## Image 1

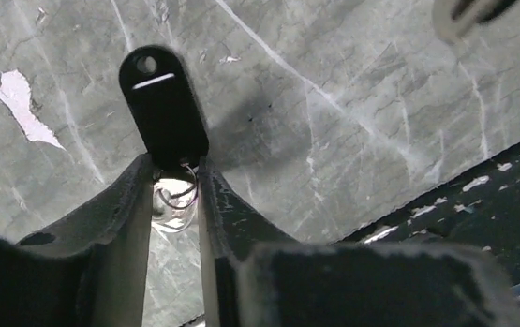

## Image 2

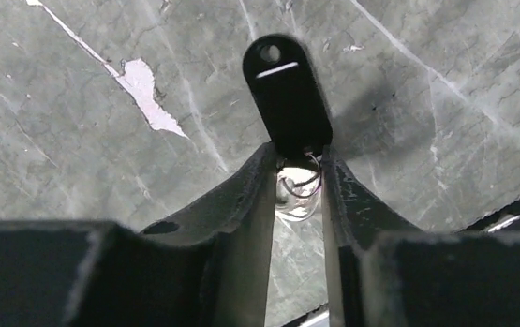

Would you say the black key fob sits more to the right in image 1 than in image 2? no
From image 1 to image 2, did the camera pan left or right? left
